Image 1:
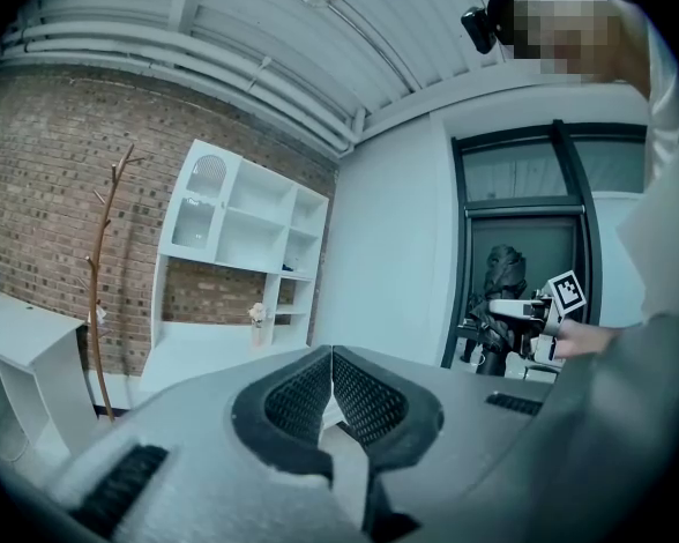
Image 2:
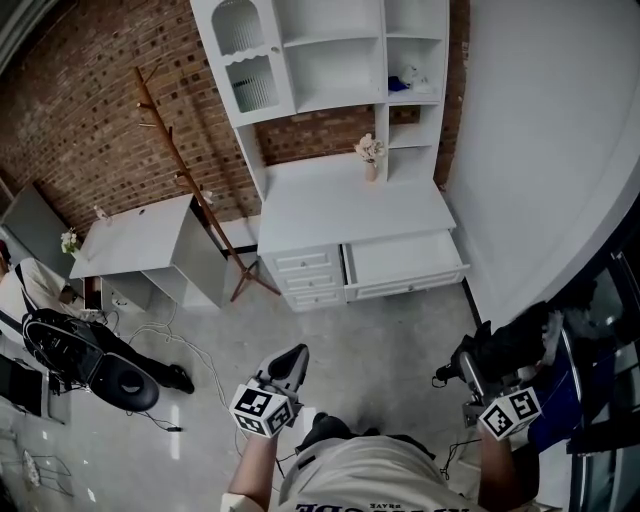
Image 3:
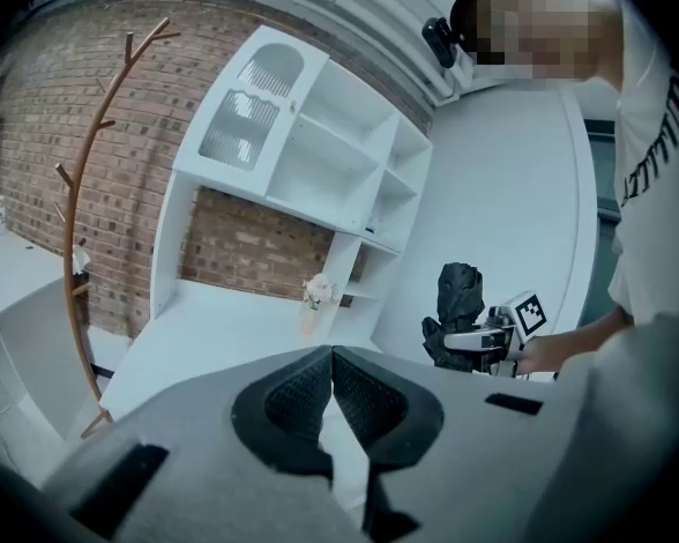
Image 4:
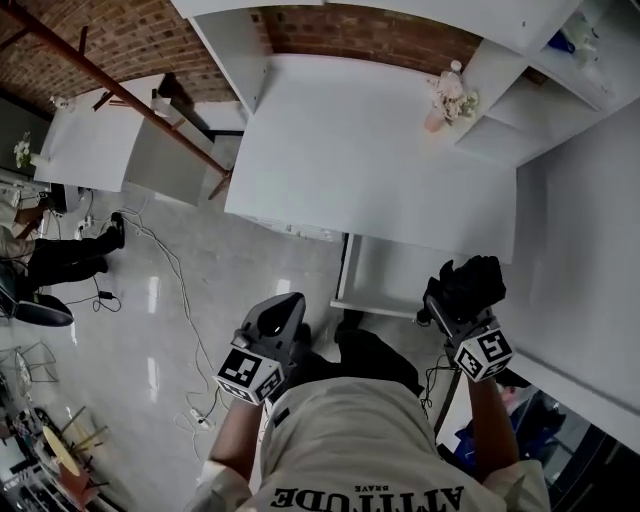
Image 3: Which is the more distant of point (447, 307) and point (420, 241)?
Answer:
Point (420, 241).
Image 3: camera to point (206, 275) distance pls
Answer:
Approximately 71 cm.
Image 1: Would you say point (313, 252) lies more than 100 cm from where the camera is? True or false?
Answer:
True.
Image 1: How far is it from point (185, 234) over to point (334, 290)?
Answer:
Approximately 119 cm.
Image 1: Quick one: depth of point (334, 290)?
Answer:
Approximately 155 cm.
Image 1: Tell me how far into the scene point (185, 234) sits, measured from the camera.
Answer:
Approximately 68 cm.
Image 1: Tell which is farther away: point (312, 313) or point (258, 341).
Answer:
Point (312, 313).
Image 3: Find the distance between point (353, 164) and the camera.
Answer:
Approximately 72 cm.
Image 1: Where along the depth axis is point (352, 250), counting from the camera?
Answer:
Approximately 147 cm.
